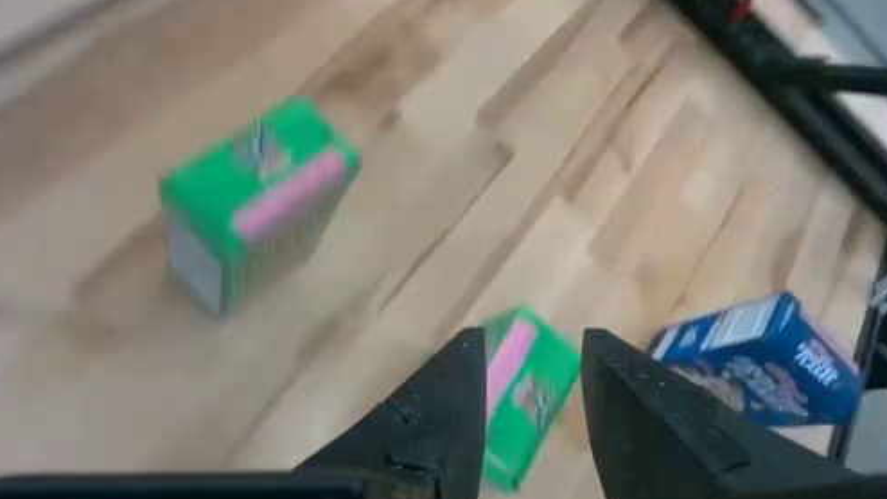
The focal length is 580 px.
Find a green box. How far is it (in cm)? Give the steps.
Location: (532, 356)
Edge pixels: (530, 466), (532, 311)
Span in pixels = √((532 − 530)² + (466 − 311)²) = 155 px
Real span ≈ 6.6 cm
Depth = focal length × real span ÷ span in pixels = 580 × 6.6 ÷ 155 = 24.7 cm
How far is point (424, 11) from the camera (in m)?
0.448
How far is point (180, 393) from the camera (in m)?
0.303
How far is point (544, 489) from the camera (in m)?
0.371
